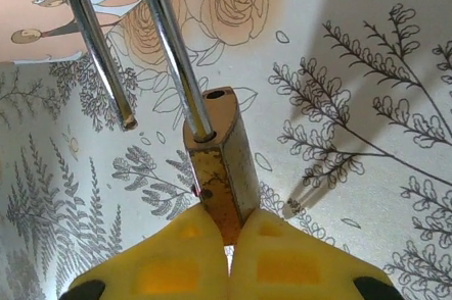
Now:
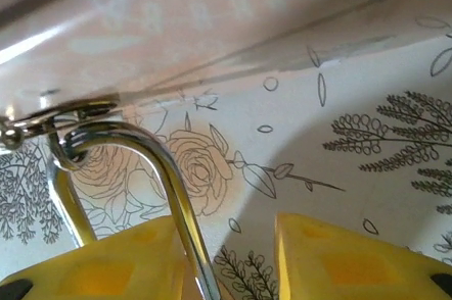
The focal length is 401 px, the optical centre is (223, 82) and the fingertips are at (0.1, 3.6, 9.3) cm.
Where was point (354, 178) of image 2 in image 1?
out of view
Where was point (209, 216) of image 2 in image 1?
[257, 38]
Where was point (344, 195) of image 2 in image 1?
out of view
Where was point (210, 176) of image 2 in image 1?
out of view
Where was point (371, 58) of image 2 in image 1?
out of view
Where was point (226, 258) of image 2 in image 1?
[279, 75]
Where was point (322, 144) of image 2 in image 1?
out of view
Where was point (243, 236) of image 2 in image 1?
[292, 45]
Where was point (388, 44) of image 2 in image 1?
out of view
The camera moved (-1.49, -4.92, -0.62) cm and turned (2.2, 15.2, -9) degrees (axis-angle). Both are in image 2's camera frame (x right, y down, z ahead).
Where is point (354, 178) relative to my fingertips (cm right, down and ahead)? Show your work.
Match in image 1: out of view, so can't triangulate
Depth by eye ≈ 10.0 cm
Right of the camera = (x - centre x) · depth / focal length = (354 - 223) · 10.0 / 401 = 3.3 cm
Down from the camera = (y - centre y) · depth / focal length = (178 - 82) · 10.0 / 401 = 2.4 cm
Offset = (right, down, depth) - fingertips = (3.3, 2.4, 10.0) - (0.1, 3.6, 9.3) = (3.2, -1.2, 0.7) cm
Would the fingertips close on that exact spot? maybe
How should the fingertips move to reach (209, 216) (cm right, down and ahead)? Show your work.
Match in image 1: (257, 38)
Lens distortion: small
Corrected for the turn = (257, 38) rotated by (-2.2, -15.2, 9) degrees = (156, 51)
Disparity in y = 51 - 216 = -165 px
Pixels from centre = 51 - 82 = -31 px
Depth = (focal length · move down - pixels from centre · move ahead) / disparity = (401 · (-4.92) - (-31) · (-0.62)) / (-165) = (-1972.92 - 19.22) / (-165) = -1992.14 / (-165) = 12.1 cm
Right of the camera = (x - centre x) · depth / focal length = (209 - 223) · 12.1 / 401 = -0.4 cm
Down from the camera = (y - centre y) · depth / focal length = (216 - 82) · 12.1 / 401 = 4.0 cm
Offset = (right, down, depth) - fingertips = (-0.4, 4.0, 12.1) - (0.1, 3.6, 9.3) = (-0.5, 0.4, 2.8) cm
Would the fingertips close on that exact spot? no
